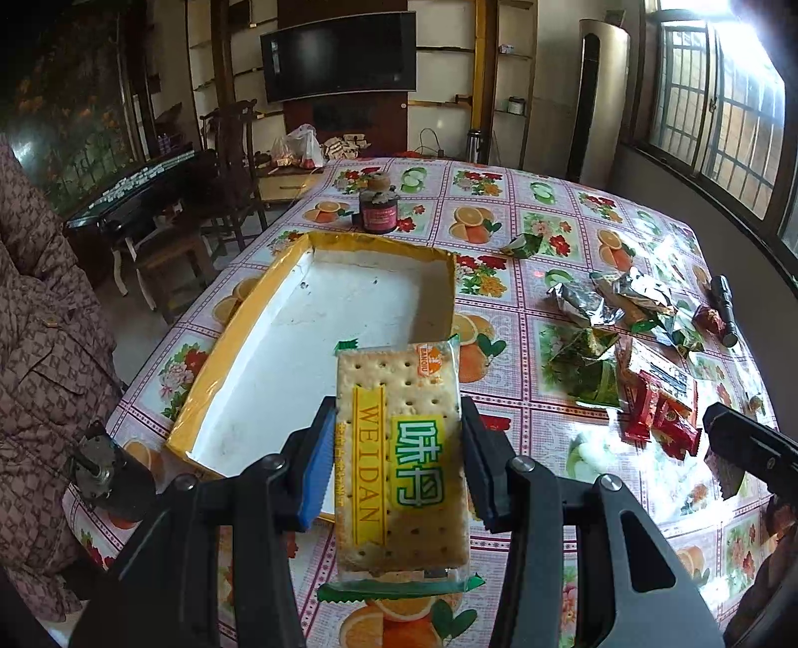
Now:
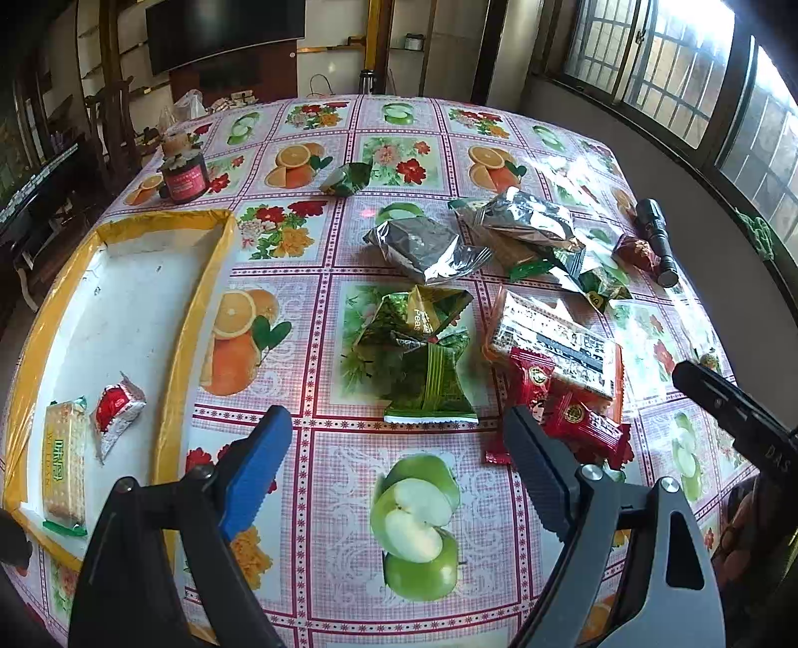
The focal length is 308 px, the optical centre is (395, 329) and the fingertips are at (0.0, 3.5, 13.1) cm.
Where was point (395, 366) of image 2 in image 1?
[574, 377]
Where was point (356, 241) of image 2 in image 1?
[535, 293]
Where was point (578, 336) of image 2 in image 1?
[672, 370]
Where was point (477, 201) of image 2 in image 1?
[609, 275]
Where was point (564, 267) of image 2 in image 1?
[663, 326]
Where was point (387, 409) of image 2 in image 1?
[575, 400]
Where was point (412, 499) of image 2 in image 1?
[588, 455]
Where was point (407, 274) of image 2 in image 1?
[575, 321]
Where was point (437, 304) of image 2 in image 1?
[601, 339]
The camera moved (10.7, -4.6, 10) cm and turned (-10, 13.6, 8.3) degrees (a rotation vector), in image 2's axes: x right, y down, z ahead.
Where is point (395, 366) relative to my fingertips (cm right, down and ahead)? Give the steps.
In image 1: (574, 377)
Lens distortion: too large to triangulate
Depth by eye: about 19.2 cm
Right of the camera = (x - centre x) * depth / focal length = (395 - 395) * 19.2 / 308 = 0.0 cm
Down from the camera = (y - centre y) * depth / focal length = (366 - 329) * 19.2 / 308 = 2.3 cm
From the fingertips = (right, down, depth) - fingertips = (0.0, 2.3, 19.2) - (0.0, 3.5, 13.1) = (0.0, -1.2, 6.1) cm
Is that point where the fingertips would close? no
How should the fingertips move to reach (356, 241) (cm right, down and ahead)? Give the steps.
In image 1: (535, 293)
Lens distortion: too large to triangulate
Depth by eye: about 25.4 cm
Right of the camera: about -3.4 cm
Down from the camera: about -7.5 cm
From the fingertips = (right, down, depth) - fingertips = (-3.4, -7.5, 25.4) - (0.0, 3.5, 13.1) = (-3.4, -11.0, 12.3) cm
Is that point where the fingertips would close? no
